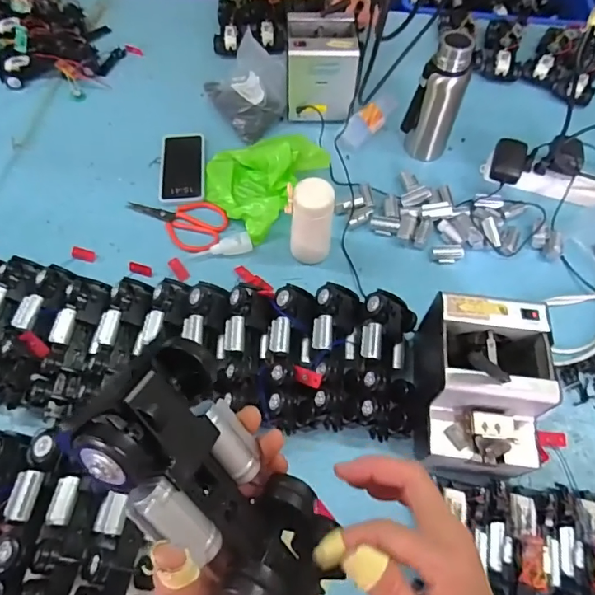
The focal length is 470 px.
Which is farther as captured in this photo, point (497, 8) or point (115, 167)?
point (497, 8)

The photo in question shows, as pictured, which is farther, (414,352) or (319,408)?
(414,352)

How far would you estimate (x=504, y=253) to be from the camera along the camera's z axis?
74.3 centimetres

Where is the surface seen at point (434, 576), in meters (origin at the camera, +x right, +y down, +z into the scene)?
(0.070, 0.141, 0.238)

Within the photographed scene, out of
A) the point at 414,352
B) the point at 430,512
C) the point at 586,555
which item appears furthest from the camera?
the point at 414,352

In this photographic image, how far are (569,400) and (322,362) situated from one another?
13.55 inches

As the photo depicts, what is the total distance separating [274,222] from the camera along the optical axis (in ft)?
2.497

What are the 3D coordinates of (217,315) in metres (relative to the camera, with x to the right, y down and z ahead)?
(-0.110, 0.024, 0.645)

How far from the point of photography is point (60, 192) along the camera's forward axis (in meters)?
0.806

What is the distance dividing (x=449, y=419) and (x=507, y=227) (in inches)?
14.64

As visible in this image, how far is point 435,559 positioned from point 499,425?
1.052 feet

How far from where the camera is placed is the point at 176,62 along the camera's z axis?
96.5 cm

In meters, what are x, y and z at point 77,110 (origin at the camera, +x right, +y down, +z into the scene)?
(-0.427, -0.362, 0.895)

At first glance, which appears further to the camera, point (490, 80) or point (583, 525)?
point (490, 80)

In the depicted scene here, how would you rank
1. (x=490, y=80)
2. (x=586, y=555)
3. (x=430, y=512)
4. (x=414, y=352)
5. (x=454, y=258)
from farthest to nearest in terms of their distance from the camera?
(x=490, y=80) → (x=454, y=258) → (x=414, y=352) → (x=586, y=555) → (x=430, y=512)

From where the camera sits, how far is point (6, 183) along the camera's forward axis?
2.669ft

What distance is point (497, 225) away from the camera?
29.53 inches

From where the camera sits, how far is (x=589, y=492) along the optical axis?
570 millimetres

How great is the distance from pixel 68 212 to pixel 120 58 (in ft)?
1.316

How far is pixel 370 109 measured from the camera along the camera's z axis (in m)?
0.856

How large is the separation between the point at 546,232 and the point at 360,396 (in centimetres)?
42.4

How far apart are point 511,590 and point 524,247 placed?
1.602 feet

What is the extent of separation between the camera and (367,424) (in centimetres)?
59.0
